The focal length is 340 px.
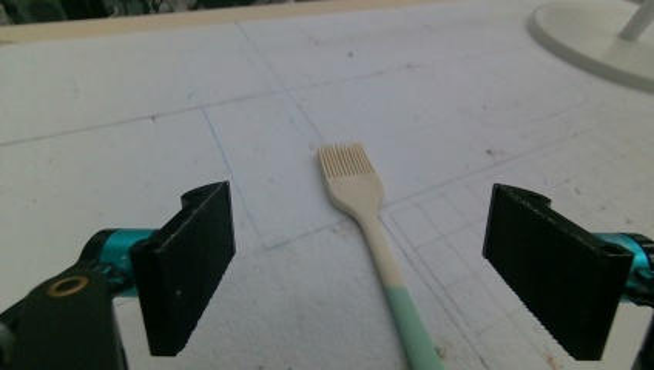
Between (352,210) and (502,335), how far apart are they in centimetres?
9.0

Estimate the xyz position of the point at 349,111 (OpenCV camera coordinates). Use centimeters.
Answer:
(1.6, -5.5, 25.0)

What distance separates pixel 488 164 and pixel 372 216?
0.331 ft

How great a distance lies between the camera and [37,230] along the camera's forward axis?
6.24 inches

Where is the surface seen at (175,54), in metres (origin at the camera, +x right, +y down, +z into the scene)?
(-0.128, -0.110, 0.280)

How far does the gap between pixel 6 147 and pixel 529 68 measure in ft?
1.389

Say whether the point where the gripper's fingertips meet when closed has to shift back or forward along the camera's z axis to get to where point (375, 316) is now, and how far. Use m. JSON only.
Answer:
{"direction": "forward", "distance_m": 0.034}

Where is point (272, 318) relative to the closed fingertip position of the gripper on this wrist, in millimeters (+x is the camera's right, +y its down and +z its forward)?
(-33, 50, 29)

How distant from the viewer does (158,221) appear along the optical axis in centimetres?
16.9

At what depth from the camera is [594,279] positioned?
65 millimetres

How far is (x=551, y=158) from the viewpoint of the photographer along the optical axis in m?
0.238

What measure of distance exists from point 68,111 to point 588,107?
408 mm

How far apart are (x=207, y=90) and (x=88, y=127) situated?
8.1cm

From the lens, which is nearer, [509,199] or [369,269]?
[509,199]

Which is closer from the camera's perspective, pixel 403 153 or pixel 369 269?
pixel 369 269

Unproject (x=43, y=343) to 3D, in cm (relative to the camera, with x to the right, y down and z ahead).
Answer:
(-4.0, 2.3, 4.8)

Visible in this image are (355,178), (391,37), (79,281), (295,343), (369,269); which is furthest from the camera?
(391,37)

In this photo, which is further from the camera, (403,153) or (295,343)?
(403,153)

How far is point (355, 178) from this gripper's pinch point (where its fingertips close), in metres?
0.086

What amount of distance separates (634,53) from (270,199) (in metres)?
0.428

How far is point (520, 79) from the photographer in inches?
12.35

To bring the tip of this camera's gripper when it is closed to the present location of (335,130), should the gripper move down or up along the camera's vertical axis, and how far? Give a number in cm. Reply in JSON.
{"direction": "up", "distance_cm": 4.6}

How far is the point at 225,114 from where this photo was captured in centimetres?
23.3

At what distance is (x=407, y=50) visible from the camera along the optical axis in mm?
331

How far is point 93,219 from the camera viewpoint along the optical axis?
166mm

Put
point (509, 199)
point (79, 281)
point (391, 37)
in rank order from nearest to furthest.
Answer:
point (79, 281)
point (509, 199)
point (391, 37)

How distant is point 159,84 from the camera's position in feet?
0.819
